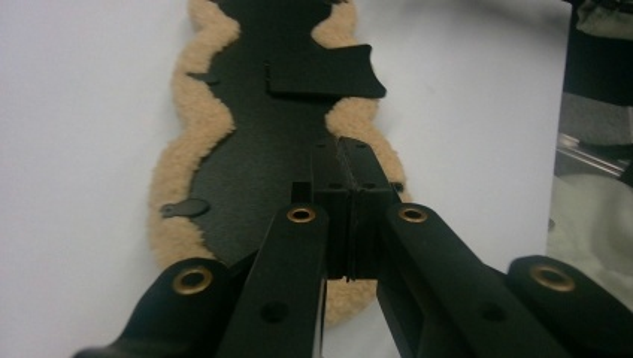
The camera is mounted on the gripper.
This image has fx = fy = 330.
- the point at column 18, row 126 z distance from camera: 20.3 cm
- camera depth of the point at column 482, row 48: 29.7 cm
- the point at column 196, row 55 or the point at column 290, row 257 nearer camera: the point at column 290, row 257
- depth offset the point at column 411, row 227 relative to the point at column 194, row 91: -11.8 cm
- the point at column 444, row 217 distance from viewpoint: 19.3 cm
